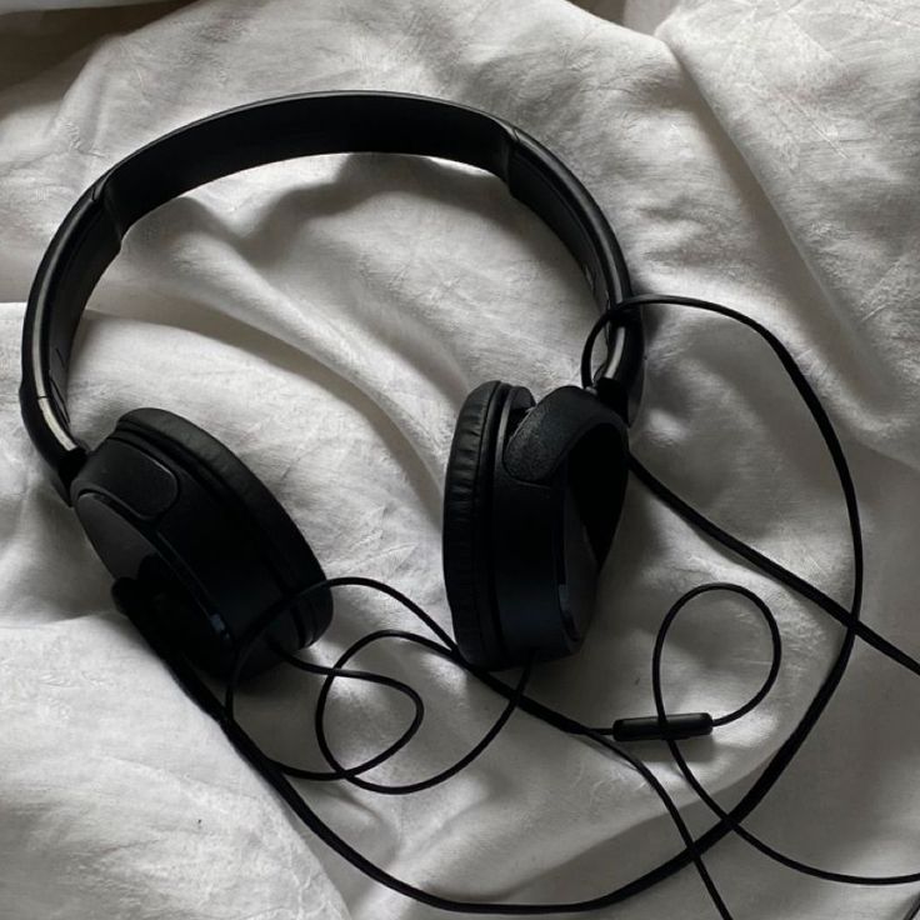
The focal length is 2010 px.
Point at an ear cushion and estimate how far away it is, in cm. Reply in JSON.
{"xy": [473, 525], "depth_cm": 49.8}
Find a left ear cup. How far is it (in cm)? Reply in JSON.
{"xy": [199, 539], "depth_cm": 50.5}
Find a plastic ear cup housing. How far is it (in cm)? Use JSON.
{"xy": [529, 520], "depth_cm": 49.5}
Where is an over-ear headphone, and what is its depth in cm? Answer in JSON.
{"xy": [230, 513], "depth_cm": 50.5}
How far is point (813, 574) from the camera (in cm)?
54.6
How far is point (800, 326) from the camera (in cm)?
55.6
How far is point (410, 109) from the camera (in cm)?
58.2
